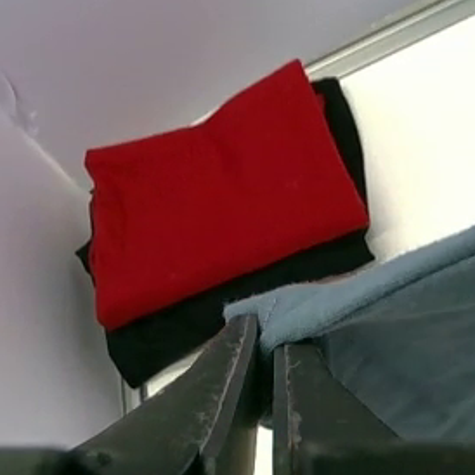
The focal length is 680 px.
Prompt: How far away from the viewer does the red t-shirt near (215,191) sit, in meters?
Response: 0.650 m

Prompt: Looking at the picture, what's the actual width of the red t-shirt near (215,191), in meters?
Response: 0.259 m

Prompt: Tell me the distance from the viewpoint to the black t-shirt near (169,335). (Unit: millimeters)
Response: 636 mm

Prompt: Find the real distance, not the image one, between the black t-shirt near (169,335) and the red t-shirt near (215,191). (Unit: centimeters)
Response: 14.3 cm

